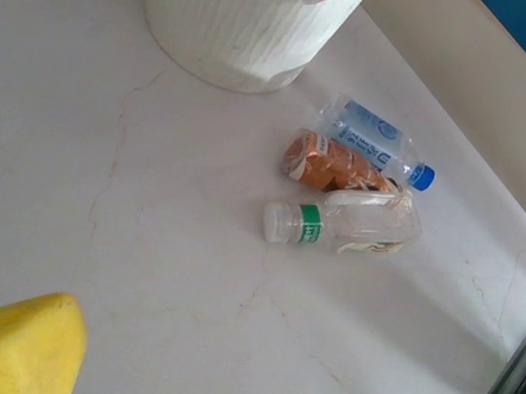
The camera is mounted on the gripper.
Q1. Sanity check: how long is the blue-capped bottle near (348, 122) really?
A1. 164 millimetres

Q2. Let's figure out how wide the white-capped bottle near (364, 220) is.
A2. 61 millimetres

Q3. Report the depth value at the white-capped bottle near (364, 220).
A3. 482 millimetres

